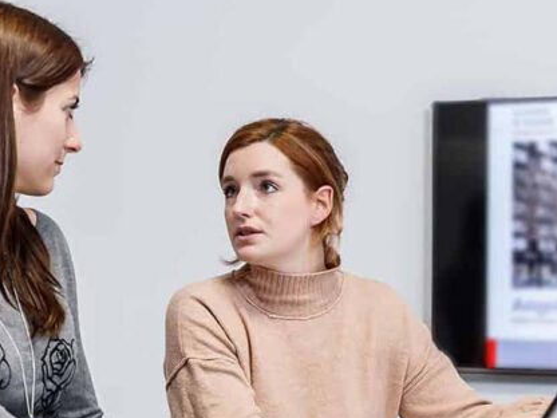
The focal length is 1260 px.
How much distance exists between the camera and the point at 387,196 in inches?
138

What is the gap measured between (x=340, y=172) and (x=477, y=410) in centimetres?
52

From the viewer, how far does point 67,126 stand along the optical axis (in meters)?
1.94

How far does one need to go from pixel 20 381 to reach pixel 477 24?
2.09 metres

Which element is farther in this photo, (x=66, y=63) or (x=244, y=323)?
(x=244, y=323)

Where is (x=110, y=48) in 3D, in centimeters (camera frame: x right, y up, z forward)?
(-47, 45, 356)

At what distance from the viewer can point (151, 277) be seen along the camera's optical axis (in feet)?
11.8

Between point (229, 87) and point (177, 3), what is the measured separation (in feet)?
0.93

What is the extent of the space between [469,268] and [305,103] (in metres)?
0.64

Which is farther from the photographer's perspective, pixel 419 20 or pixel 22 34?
pixel 419 20

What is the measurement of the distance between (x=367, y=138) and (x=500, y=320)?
0.61 m

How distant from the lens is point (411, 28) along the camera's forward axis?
352 centimetres

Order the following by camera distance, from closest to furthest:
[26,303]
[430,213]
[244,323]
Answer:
[26,303], [244,323], [430,213]

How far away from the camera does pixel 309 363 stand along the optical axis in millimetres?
2364

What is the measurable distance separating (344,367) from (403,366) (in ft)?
0.41

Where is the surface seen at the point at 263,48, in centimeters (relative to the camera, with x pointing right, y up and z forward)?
(-5, 45, 359)

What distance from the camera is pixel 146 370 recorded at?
11.7 feet

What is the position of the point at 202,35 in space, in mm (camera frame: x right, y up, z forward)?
(-216, 489, 3611)

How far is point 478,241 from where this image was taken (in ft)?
11.2

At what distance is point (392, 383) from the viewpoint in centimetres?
243

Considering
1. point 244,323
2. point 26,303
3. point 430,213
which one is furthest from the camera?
point 430,213

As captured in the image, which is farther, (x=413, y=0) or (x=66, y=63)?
(x=413, y=0)

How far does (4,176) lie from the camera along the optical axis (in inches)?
70.2
